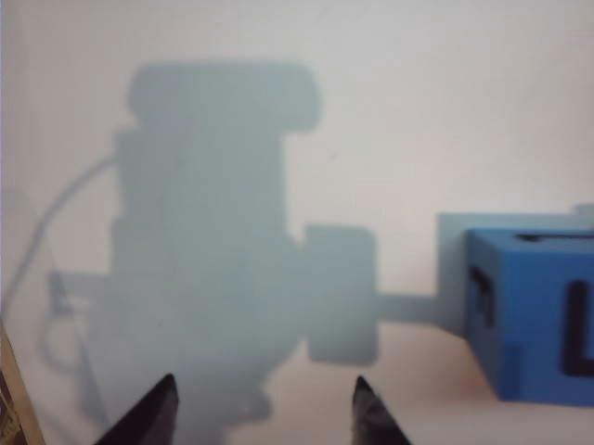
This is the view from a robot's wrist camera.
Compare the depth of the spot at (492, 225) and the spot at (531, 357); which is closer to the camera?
the spot at (531, 357)

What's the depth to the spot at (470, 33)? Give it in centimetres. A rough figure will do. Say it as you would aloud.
seventeen centimetres

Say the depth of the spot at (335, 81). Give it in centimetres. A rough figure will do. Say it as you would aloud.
eighteen centimetres

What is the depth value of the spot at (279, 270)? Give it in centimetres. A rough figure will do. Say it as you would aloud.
nineteen centimetres

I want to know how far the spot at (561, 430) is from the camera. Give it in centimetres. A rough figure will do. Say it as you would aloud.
eighteen centimetres

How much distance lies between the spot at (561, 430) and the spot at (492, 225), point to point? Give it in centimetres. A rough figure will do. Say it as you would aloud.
nine centimetres

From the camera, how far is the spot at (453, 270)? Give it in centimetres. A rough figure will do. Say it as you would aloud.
eighteen centimetres

